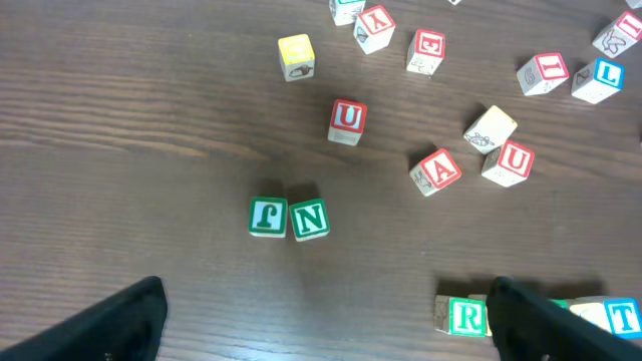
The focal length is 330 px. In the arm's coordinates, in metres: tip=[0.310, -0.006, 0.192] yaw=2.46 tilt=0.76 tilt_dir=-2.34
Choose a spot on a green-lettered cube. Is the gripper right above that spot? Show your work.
Green-lettered cube: pixel (268, 209)
Where the gripper would land: (301, 286)
Error right in the image ≈ -0.029 m
Error up in the image ≈ 0.061 m
Image right, in the arm's axes = (cos(yaw), sin(yaw)) = (cos(2.46), sin(2.46)) = (-0.777, 0.630)
Image up, in the arm's axes = (-sin(yaw), cos(yaw)) = (-0.630, -0.777)
Move = error right × image right + error up × image up = -0.029 × (-0.777, 0.630) + 0.061 × (-0.630, -0.777) = (-0.016, -0.066) m
Target = tip + move = (0.310, -0.006) + (-0.016, -0.066) = (0.294, -0.072) m
Length of the move = √((-0.016)² + (-0.066)²) = 0.068 m
Lined up (within 0.02 m)? 0.068 ≥ 0.02, so no
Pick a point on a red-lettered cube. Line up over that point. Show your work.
Red-lettered cube: pixel (435, 171)
Where the gripper would land: (301, 286)
Error right in the image ≈ 0.117 m
Error up in the image ≈ 0.099 m
Image right, in the arm's axes = (cos(yaw), sin(yaw)) = (cos(2.46), sin(2.46)) = (-0.777, 0.630)
Image up, in the arm's axes = (-sin(yaw), cos(yaw)) = (-0.630, -0.777)
Move = error right × image right + error up × image up = 0.117 × (-0.777, 0.630) + 0.099 × (-0.630, -0.777) = (-0.153, -0.003) m
Target = tip + move = (0.310, -0.006) + (-0.153, -0.003) = (0.157, -0.009) m
Length of the move = √((-0.153)² + (-0.003)²) = 0.153 m
Already lined up (within 0.02 m)? 0.153 ≥ 0.02, so no
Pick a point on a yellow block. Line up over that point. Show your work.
Yellow block: pixel (295, 45)
Where the gripper would land: (301, 286)
Error right in the image ≈ -0.013 m
Error up in the image ≈ 0.220 m
Image right, in the arm's axes = (cos(yaw), sin(yaw)) = (cos(2.46), sin(2.46)) = (-0.777, 0.630)
Image up, in the arm's axes = (-sin(yaw), cos(yaw)) = (-0.630, -0.777)
Move = error right × image right + error up × image up = -0.013 × (-0.777, 0.630) + 0.220 × (-0.630, -0.777) = (-0.128, -0.179) m
Target = tip + move = (0.310, -0.006) + (-0.128, -0.179) = (0.182, -0.185) m
Length of the move = √((-0.128)² + (-0.179)²) = 0.220 m
Already lined up (within 0.02 m)? 0.220 ≥ 0.02, so no
